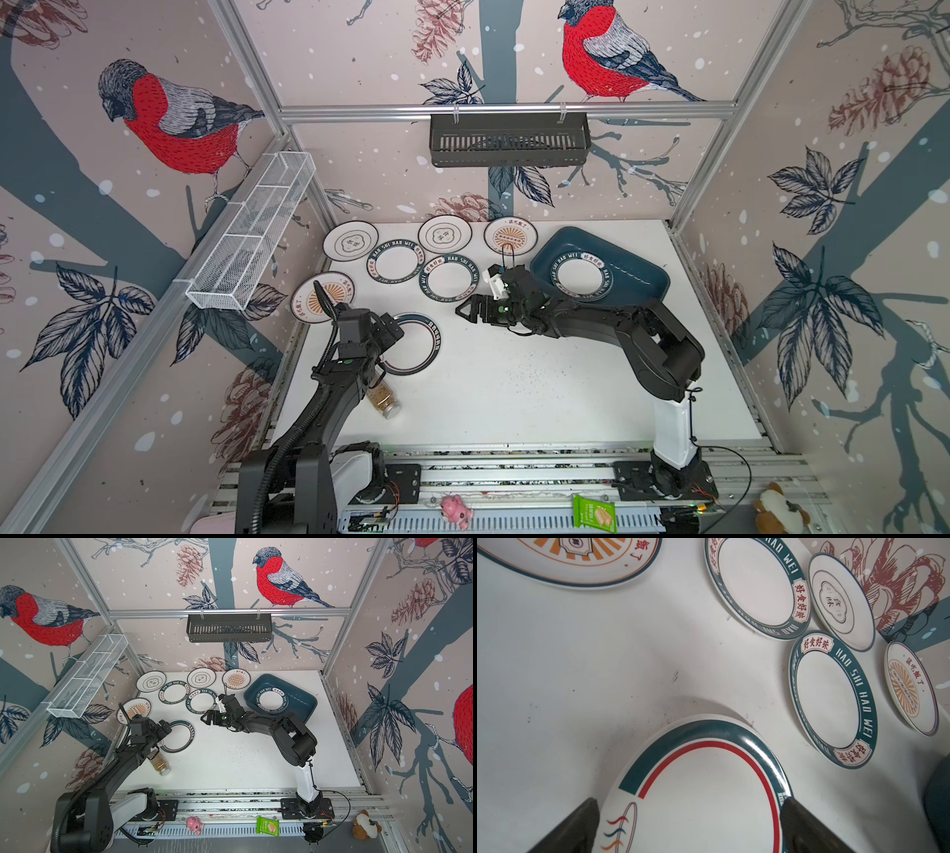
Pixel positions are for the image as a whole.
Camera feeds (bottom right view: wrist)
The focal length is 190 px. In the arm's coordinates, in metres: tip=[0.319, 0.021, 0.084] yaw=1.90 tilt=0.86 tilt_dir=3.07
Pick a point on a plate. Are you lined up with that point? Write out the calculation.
Plate: at (706, 767)
Going straight down, the gripper lands at: (652, 791)
Offset right in the image: about 0.051 m
Offset up in the image: about 0.015 m
Image right, in the arm's axes = (cos(yaw), sin(yaw)) = (cos(1.90), sin(1.90)) = (-0.323, 0.946)
Image up, in the arm's axes = (-sin(yaw), cos(yaw)) = (-0.946, -0.323)
Move = offset right * image right + offset up * image up = 0.051 * (-0.323, 0.946) + 0.015 * (-0.946, -0.323) = (-0.031, 0.043) m
Goal = tip + move = (0.319, 0.021) + (-0.031, 0.043) = (0.288, 0.064) m
Length of the move = sqrt((-0.031)^2 + 0.043^2) = 0.053 m
Lined up (within 0.02 m)? 0.053 >= 0.02, so no
